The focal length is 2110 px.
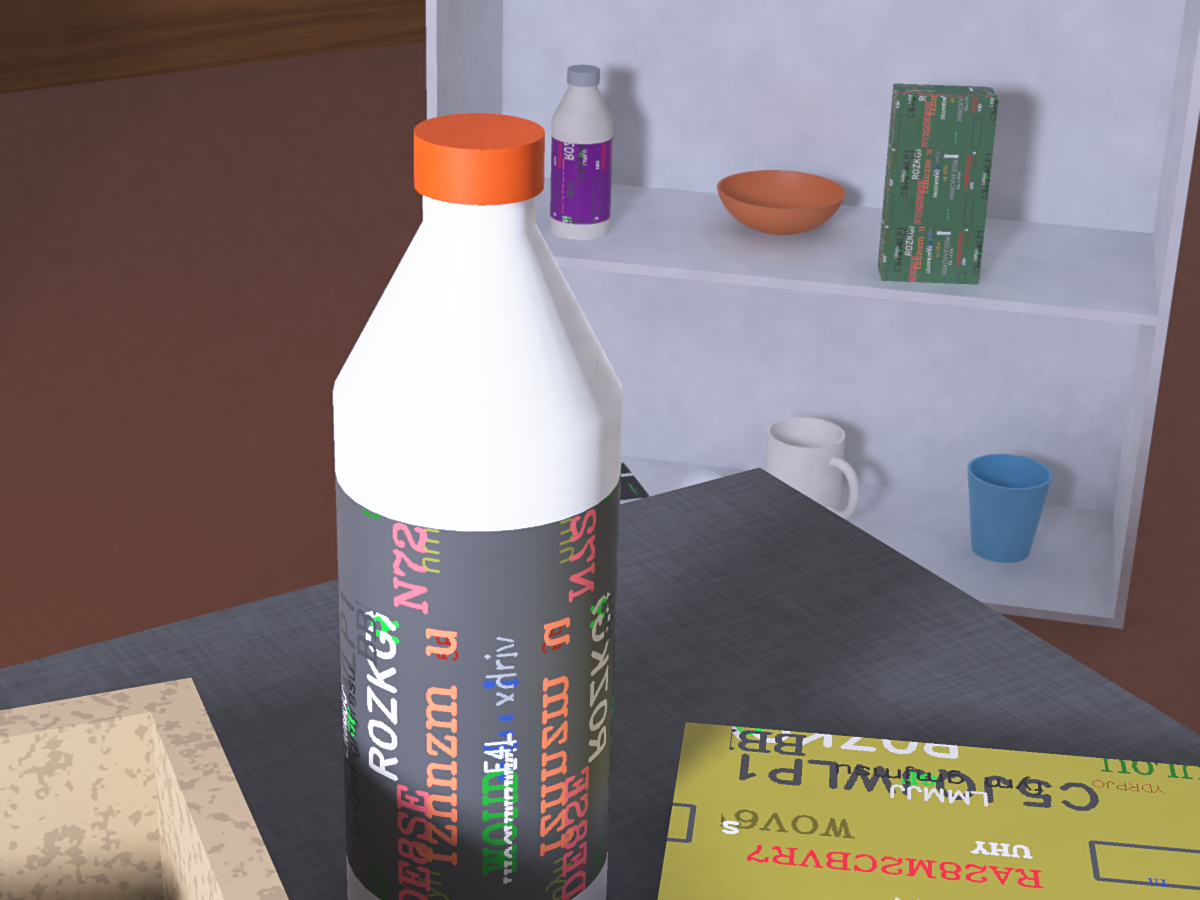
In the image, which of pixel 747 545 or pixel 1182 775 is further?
pixel 747 545

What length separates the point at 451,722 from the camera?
1.668ft

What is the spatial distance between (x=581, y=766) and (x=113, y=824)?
0.115m

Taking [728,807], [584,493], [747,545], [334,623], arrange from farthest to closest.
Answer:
[747,545] → [334,623] → [728,807] → [584,493]

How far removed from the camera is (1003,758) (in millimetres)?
593

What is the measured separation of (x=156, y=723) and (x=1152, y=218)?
1.680 meters

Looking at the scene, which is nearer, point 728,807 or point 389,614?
point 389,614

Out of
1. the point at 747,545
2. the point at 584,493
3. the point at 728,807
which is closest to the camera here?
the point at 584,493

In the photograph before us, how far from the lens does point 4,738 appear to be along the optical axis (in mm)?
495

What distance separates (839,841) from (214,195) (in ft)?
8.603

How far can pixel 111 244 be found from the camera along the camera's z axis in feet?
9.362

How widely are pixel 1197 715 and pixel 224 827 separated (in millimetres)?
1490

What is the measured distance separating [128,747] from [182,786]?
0.117 ft

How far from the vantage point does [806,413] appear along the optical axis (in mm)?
2190

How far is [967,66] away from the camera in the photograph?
2.010m

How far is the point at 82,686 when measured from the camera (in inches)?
25.98

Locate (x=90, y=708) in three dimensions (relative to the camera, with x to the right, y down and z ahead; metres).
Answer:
(-0.122, 0.062, 0.508)

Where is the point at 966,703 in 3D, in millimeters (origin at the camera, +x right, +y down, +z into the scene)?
(115, 80, 665)

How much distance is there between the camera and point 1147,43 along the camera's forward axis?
6.449 ft

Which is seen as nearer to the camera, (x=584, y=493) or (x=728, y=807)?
(x=584, y=493)

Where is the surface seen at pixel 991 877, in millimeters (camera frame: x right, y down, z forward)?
(100, 110, 542)

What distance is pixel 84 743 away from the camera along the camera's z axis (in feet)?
1.653

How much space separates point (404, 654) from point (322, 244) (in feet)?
7.929
